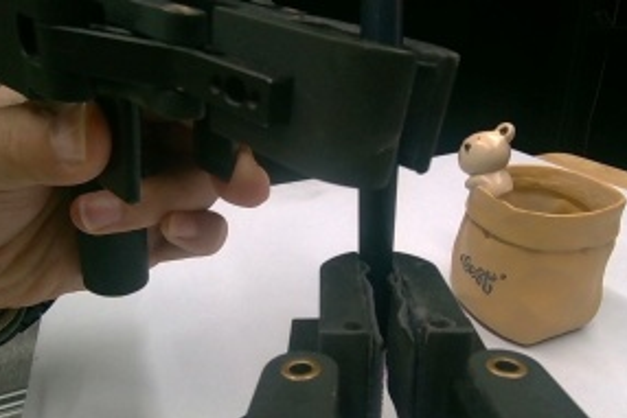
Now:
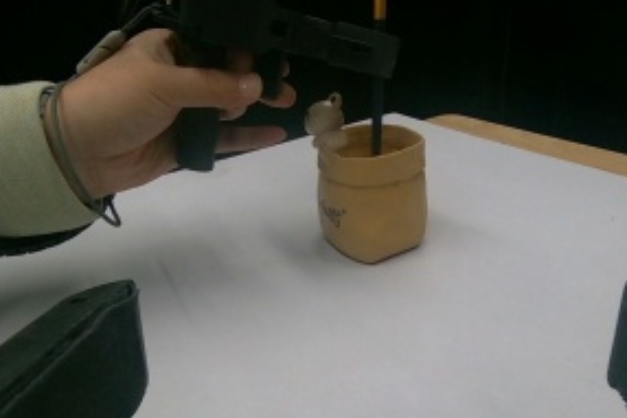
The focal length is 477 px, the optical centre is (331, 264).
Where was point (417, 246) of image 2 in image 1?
[582, 328]
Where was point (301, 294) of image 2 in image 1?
hidden
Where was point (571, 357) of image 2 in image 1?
out of view
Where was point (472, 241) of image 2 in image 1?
out of view
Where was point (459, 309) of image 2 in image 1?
out of view
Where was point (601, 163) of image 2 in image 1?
out of view
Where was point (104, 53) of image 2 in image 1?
moved
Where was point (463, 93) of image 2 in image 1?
[546, 127]
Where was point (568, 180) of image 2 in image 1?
out of view
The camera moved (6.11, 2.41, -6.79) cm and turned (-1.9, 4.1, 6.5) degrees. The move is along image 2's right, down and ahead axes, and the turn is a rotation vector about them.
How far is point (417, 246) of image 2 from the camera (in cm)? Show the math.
In image 1: (582, 328)
Lens distortion: small
Without the rotation = (582, 328) rotated by (1.9, -4.1, -6.5) degrees = (544, 284)
Disparity in x = 544 - 417 = 127 px
Pixels from centre = 544 - 331 = 213 px
Depth = (focal length · move right - pixels from centre · move ahead) / disparity = (477 · 6.11 - 213 · (-6.79)) / 127 = (2914.47 - (-1446.27)) / 127 = 4360.74 / 127 = 34.3 cm
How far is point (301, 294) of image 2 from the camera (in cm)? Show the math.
In image 1: hidden, so can't triangulate
Depth by eye ≈ 31.0 cm
